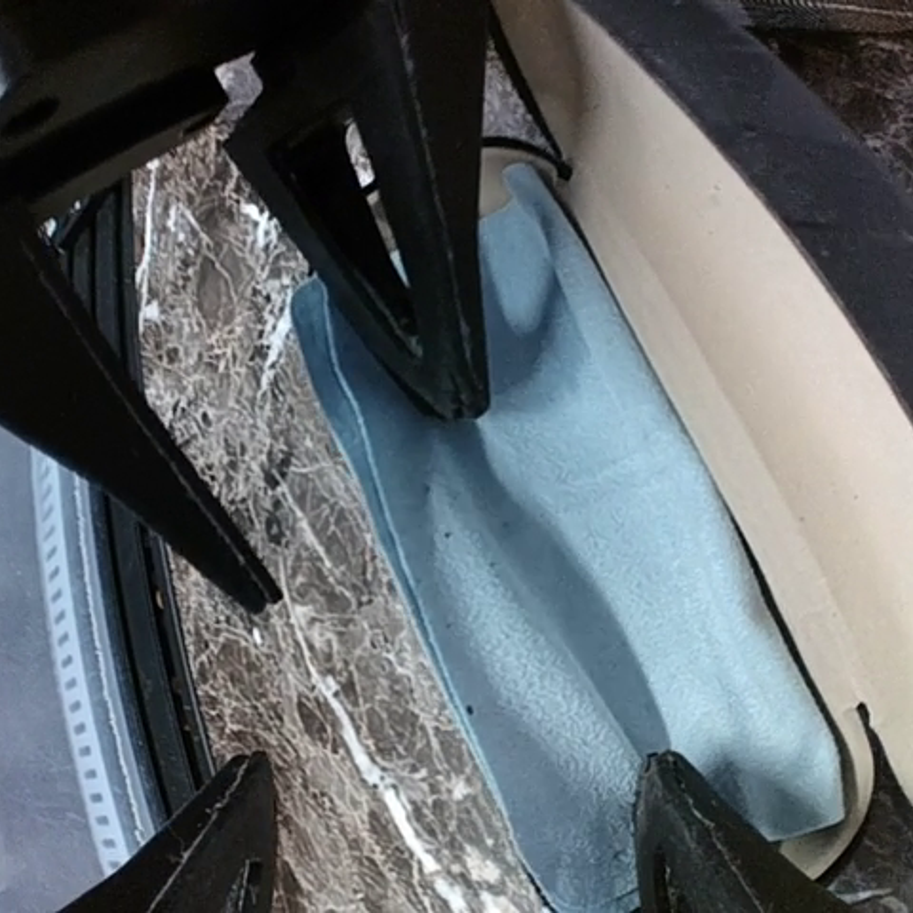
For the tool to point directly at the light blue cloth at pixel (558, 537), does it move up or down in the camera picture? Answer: up
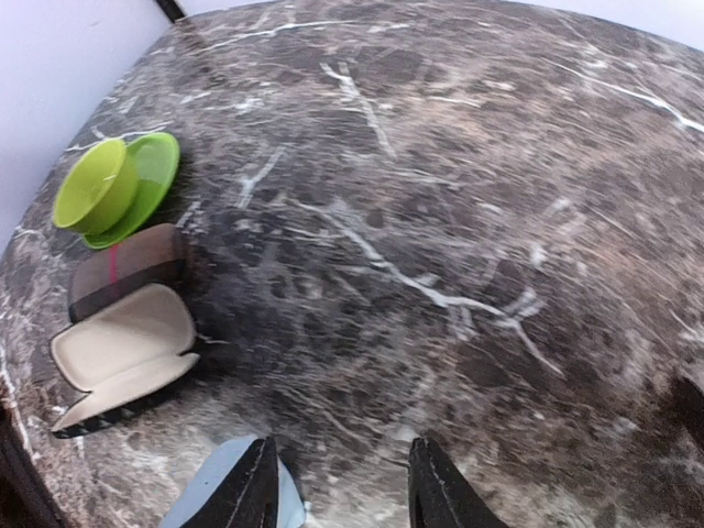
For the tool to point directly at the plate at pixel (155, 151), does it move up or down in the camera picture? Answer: up
